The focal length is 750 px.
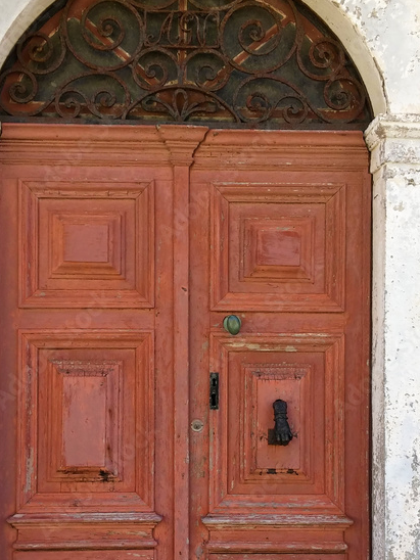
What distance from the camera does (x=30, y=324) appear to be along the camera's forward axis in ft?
10.3

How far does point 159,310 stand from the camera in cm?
318

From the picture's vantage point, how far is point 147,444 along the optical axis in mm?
3114

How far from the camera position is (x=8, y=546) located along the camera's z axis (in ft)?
9.96

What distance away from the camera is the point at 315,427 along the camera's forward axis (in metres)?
3.18

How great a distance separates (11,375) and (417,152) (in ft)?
6.20

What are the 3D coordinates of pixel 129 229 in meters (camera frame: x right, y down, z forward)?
(-0.34, -0.21, 3.22)

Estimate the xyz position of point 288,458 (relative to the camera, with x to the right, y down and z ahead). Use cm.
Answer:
(34, 76, 316)

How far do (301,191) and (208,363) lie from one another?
0.83 metres

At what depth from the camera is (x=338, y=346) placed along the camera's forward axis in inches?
126

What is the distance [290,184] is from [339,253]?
36 centimetres

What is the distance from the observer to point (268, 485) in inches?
124

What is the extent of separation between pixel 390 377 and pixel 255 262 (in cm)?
74

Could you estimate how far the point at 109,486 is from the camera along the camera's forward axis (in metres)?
3.09

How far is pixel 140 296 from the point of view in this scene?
318 cm

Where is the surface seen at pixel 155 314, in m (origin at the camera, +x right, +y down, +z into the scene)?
(-0.23, 0.15, 3.18)

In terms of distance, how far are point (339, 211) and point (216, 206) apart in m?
0.53

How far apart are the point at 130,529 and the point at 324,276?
1.36 metres
